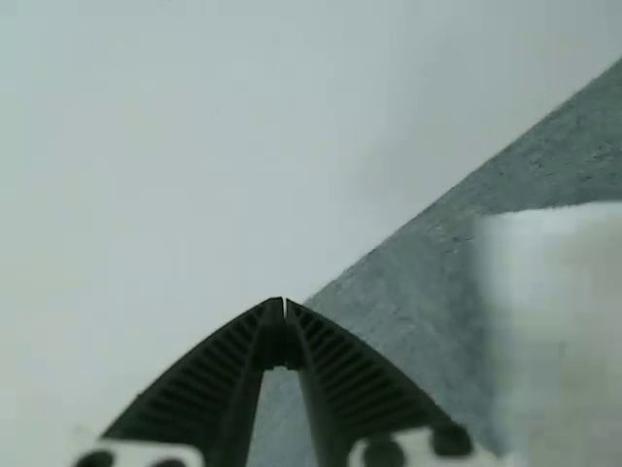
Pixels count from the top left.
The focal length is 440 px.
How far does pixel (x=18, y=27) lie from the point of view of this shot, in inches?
11.0 in.
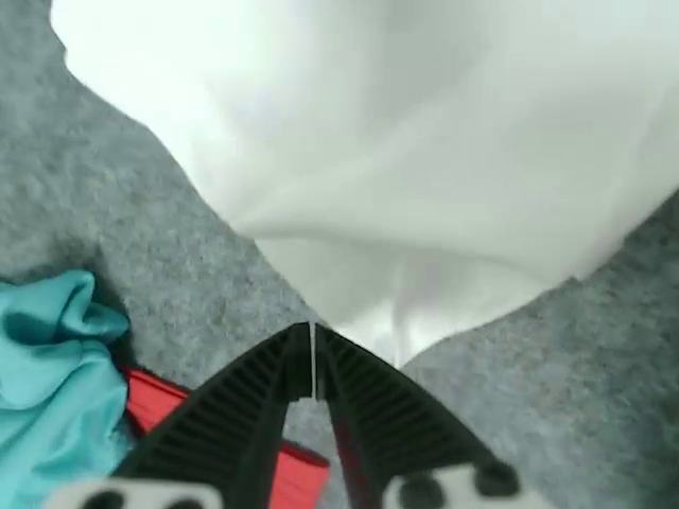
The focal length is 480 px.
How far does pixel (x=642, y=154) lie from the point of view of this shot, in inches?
4.9 in.
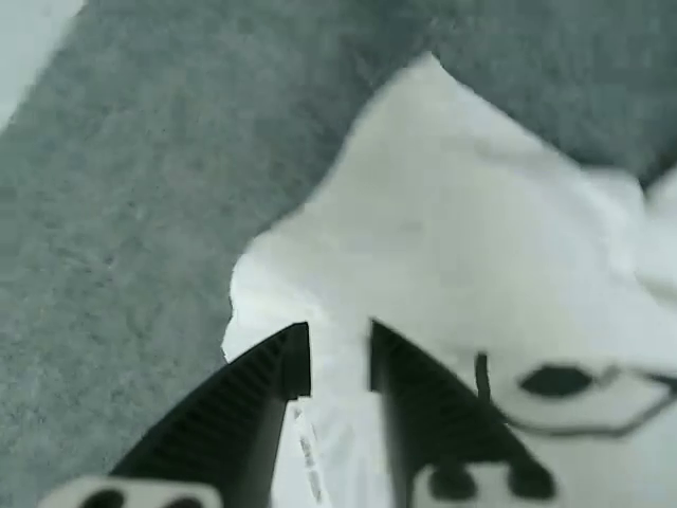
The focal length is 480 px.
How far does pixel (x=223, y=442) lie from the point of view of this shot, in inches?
3.5 in.
